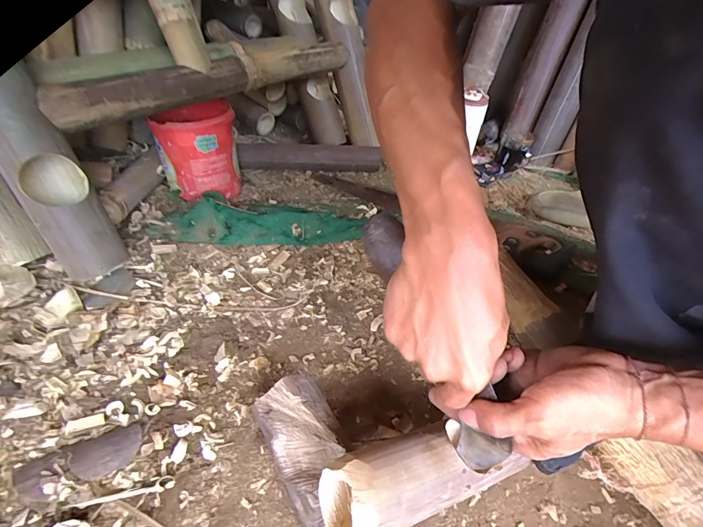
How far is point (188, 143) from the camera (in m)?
0.62
